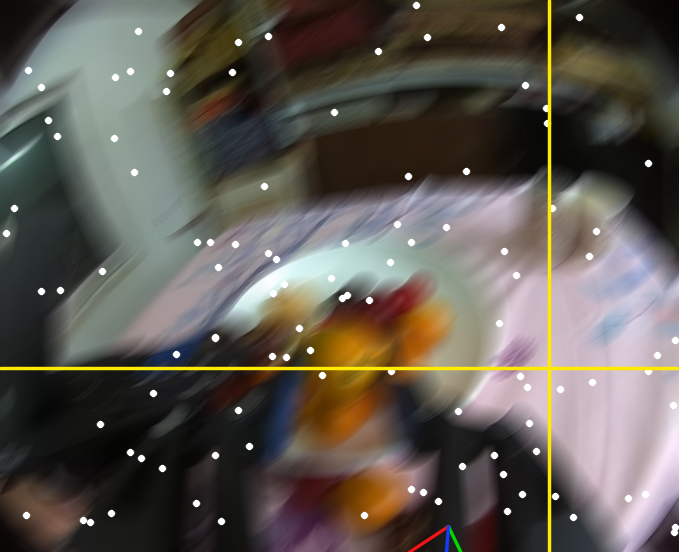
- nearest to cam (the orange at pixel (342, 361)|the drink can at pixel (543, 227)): orange
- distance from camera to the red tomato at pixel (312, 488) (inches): 4.7
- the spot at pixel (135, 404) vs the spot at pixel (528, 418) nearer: spot at pixel (135, 404)
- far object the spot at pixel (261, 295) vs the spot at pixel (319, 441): spot at pixel (261, 295)
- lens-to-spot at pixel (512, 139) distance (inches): 25.6
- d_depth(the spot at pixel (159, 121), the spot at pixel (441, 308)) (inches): 27.6
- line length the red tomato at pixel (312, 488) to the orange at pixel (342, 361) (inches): 3.6
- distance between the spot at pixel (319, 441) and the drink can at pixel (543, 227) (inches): 11.3
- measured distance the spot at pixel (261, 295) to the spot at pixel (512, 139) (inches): 36.9
